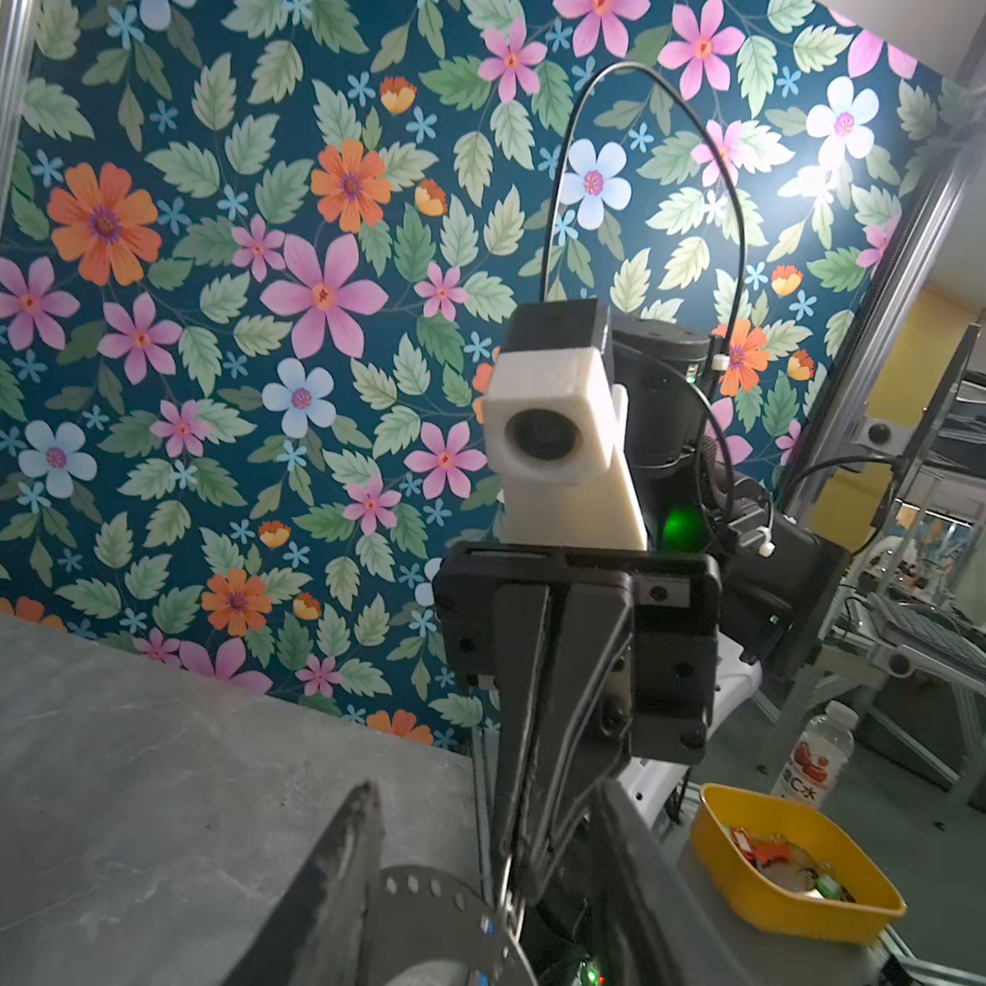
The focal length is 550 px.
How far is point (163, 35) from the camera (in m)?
0.587
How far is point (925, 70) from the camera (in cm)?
64.3
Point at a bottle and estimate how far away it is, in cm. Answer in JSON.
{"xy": [825, 748], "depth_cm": 83.5}
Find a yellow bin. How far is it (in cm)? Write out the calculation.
Pixel: (780, 912)
Edge pixels: (693, 846), (899, 893)
Size in the image = √((899 − 693)² + (893 − 846)²) = 211 px
True size ≈ 26.1 cm
Distance = focal length × true size / size in the image = 550 × 26.1 / 211 = 68.0 cm
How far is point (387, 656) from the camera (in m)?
0.760
